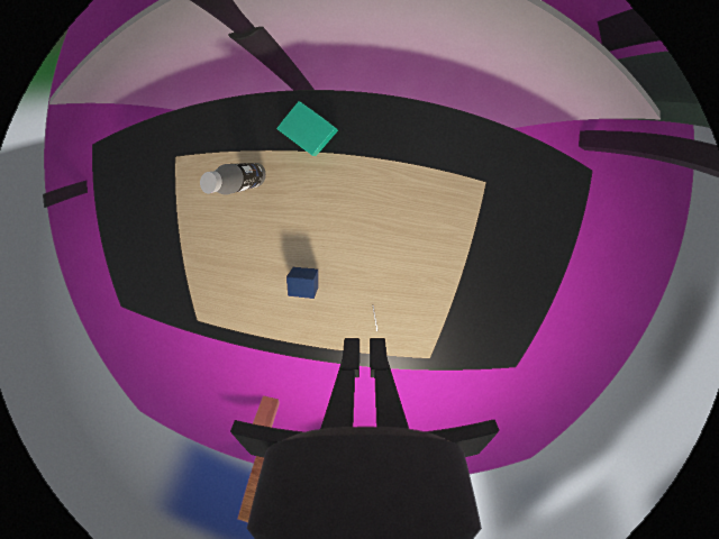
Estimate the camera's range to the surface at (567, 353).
Around 1544 millimetres

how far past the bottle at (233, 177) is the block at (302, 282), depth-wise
Around 139 millimetres

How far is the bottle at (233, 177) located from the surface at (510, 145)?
Around 483 millimetres

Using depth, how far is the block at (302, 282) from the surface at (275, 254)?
Around 89 millimetres

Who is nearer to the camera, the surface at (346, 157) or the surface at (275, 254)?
The surface at (346, 157)

